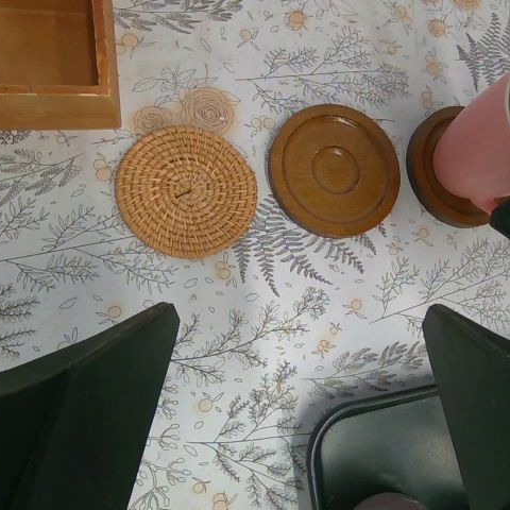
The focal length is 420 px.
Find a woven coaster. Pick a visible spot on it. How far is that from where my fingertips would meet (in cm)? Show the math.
Where the fingertips would meet: pixel (299, 312), depth: about 14.9 cm
Woven coaster: pixel (185, 185), depth: about 29.8 cm
Forward = object depth - fingertip depth = 29.8 - 14.9 = 14.9 cm
Right of the fingertips: about -8.6 cm
Down from the fingertips: about -7.3 cm
Straight-line distance = sqrt(forward^2 + right^2 + down^2) = sqrt(14.9^2 + (-8.6)^2 + (-7.3)^2) = 18.7 cm
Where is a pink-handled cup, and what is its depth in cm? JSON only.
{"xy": [502, 142], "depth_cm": 26.6}
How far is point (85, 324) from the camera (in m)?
0.274
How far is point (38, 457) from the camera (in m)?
0.074
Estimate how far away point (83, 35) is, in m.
0.296
